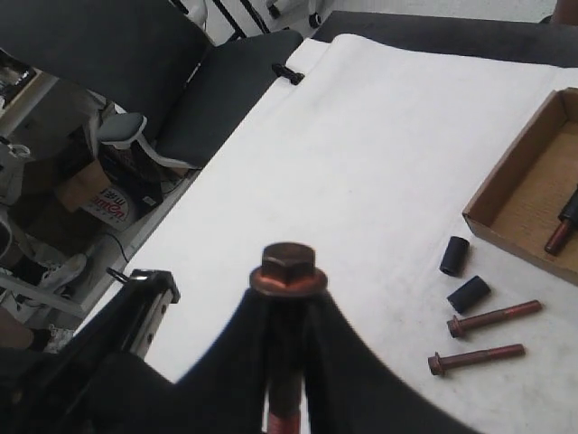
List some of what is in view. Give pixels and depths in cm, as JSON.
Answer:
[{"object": "copper bolt", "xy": [289, 267], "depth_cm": 10.9}, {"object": "box", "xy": [510, 186], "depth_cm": 41.7}]

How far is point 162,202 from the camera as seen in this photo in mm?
2035

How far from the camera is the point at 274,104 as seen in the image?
0.702 metres

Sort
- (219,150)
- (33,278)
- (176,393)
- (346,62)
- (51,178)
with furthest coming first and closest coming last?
1. (33,278)
2. (51,178)
3. (219,150)
4. (346,62)
5. (176,393)

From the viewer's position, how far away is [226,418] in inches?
2.45

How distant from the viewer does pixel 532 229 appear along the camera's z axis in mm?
396

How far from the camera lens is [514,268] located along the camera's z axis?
388mm

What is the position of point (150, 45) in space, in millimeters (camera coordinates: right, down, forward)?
(-451, -487, 1431)

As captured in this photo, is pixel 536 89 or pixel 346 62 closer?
pixel 536 89

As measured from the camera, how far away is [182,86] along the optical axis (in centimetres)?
155.7

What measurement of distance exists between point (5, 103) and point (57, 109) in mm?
571

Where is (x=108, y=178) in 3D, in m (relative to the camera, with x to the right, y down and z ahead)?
(-0.744, -0.076, 1.816)

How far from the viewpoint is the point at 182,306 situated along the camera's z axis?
1.875ft

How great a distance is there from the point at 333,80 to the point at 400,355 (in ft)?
1.309

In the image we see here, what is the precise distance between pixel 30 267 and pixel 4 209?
10.99 inches

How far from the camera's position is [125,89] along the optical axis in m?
1.383

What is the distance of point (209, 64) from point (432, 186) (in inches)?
48.98

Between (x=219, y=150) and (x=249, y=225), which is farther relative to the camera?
(x=219, y=150)
